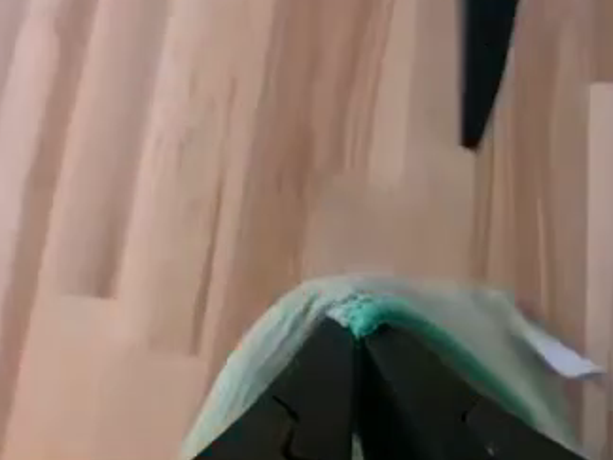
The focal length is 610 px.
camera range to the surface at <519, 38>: 0.315m
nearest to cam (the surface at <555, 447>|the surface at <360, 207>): the surface at <555, 447>
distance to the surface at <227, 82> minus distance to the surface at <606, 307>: 0.051m
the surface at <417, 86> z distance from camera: 0.315m
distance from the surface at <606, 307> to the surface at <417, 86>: 0.140m
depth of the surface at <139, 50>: 0.339m
